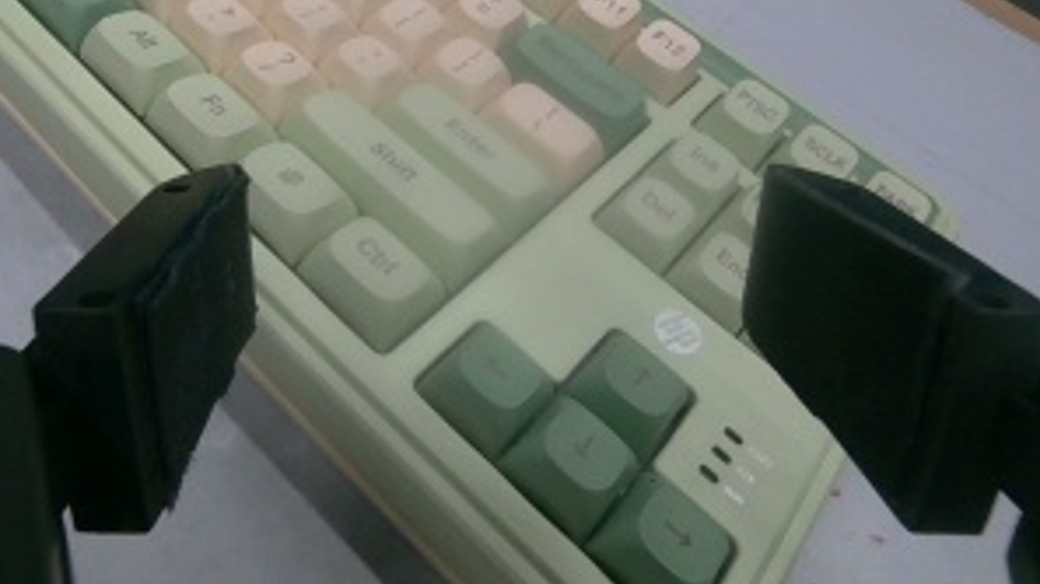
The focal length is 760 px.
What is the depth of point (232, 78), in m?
0.163
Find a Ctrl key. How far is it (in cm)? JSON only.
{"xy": [362, 271], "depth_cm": 13.7}
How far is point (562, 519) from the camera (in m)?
0.122
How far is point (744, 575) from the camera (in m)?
0.124
